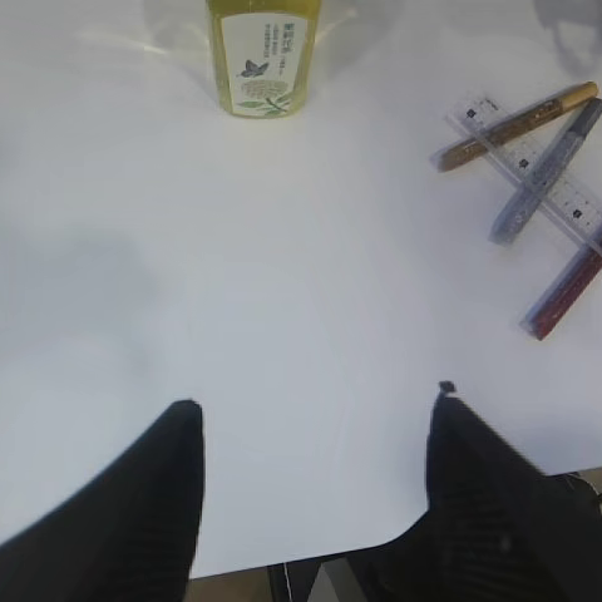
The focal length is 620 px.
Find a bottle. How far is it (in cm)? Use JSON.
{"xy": [261, 38], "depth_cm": 32.4}
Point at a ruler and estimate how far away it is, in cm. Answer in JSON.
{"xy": [571, 206], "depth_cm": 44.1}
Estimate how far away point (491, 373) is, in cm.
41.8
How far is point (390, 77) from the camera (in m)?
0.44
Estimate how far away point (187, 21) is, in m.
0.44
